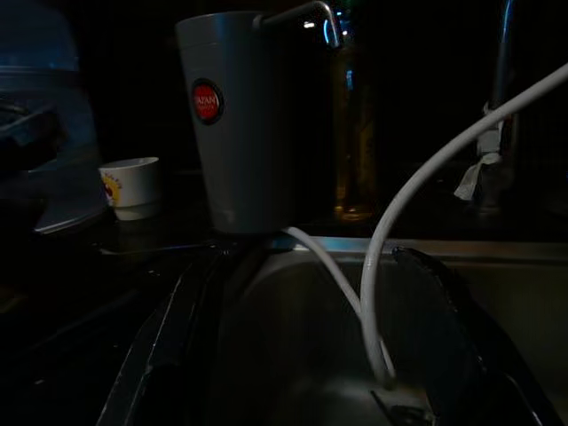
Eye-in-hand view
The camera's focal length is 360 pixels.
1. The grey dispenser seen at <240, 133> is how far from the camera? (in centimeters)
approximately 39.3 centimeters
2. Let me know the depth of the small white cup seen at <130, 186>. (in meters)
approximately 0.512 meters
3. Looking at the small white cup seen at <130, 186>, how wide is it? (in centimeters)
approximately 7.4 centimeters
